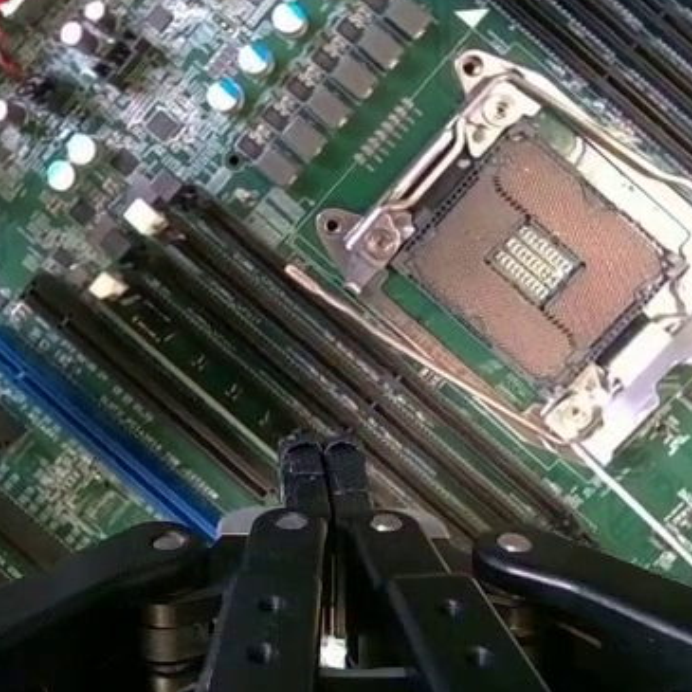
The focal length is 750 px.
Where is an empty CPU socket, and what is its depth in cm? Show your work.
Position in the image: (543, 254)
Endpoints: (453, 188), (618, 334)
Span in pixels = √((618 − 453)² + (334 − 188)²) = 220 px
True span ≈ 5.9 cm
Distance from the camera = focal length × true span / span in pixels = 750 × 5.9 / 220 = 20.1 cm
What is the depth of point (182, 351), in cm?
20.4
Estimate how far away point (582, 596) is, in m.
0.090
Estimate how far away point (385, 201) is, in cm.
20.0
